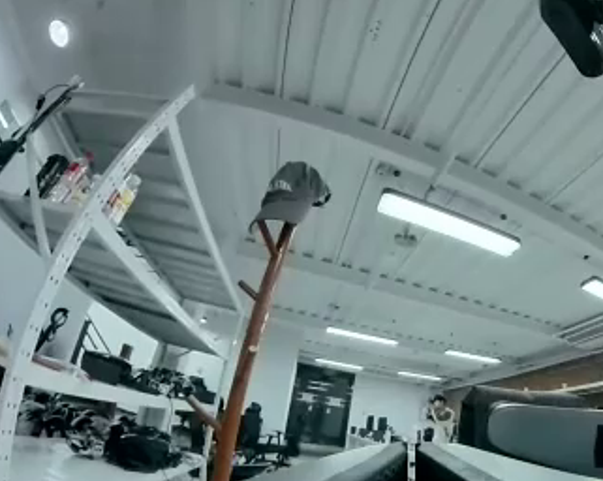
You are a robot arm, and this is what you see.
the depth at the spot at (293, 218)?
About 67.7cm
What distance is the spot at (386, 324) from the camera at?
About 439.1cm
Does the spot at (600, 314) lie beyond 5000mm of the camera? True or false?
False
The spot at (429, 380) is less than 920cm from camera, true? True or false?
True
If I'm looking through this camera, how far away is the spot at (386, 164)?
About 219.4cm
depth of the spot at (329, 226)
About 305.5cm
